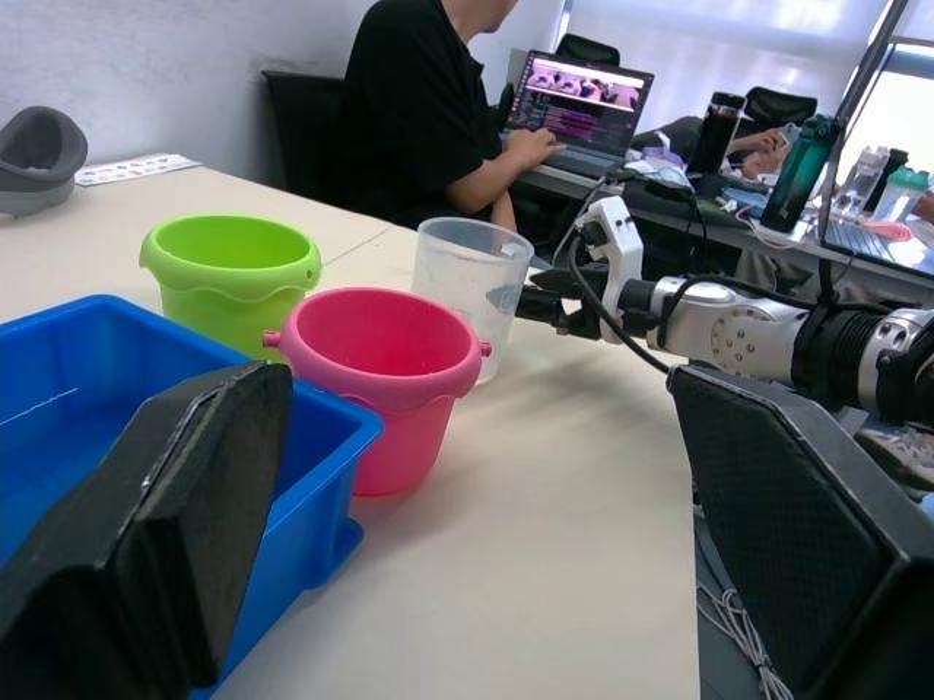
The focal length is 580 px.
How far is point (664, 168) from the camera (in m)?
1.286
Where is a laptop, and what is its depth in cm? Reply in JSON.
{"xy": [581, 111], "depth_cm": 142.3}
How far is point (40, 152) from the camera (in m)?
0.658
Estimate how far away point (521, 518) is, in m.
0.361
